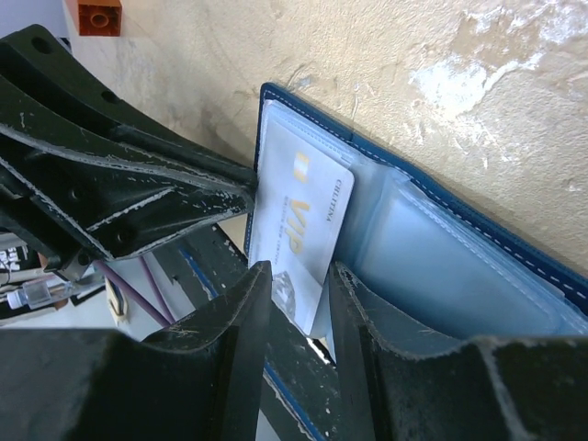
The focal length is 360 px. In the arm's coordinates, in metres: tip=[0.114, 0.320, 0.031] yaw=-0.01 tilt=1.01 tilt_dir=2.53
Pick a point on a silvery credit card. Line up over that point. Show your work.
Silvery credit card: pixel (305, 188)
Spot straight below the gripper: (313, 264)
Gap right in the picture: about -0.005 m
Gap up in the picture: about 0.032 m
Picture right, in the arm's axes = (cos(yaw), sin(yaw)) = (cos(-0.01), sin(-0.01)) = (1.000, -0.010)
Picture up, in the arm's axes = (-sin(yaw), cos(yaw)) = (0.010, 1.000)
Move = gap right * picture right + gap up * picture up = -0.005 * (1.000, -0.010) + 0.032 * (0.010, 1.000) = (-0.005, 0.032) m
Target = tip + move = (0.114, 0.320) + (-0.005, 0.032) = (0.109, 0.352) m
Distance to move = sqrt((-0.005)^2 + 0.032^2) = 0.032 m
Lined up to begin with (within 0.02 m)? 0.032 >= 0.02, so no
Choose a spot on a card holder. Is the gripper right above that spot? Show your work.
Card holder: pixel (437, 261)
Spot straight below the gripper: (313, 264)
Gap right in the picture: about 0.053 m
Gap up in the picture: about 0.022 m
Picture right, in the arm's axes = (cos(yaw), sin(yaw)) = (cos(-0.01), sin(-0.01)) = (1.000, -0.010)
Picture up, in the arm's axes = (-sin(yaw), cos(yaw)) = (0.010, 1.000)
Move = gap right * picture right + gap up * picture up = 0.053 * (1.000, -0.010) + 0.022 * (0.010, 1.000) = (0.053, 0.021) m
Target = tip + move = (0.114, 0.320) + (0.053, 0.021) = (0.167, 0.341) m
Distance to move = sqrt(0.053^2 + 0.021^2) = 0.057 m
Lined up (within 0.02 m)? 0.057 >= 0.02, so no
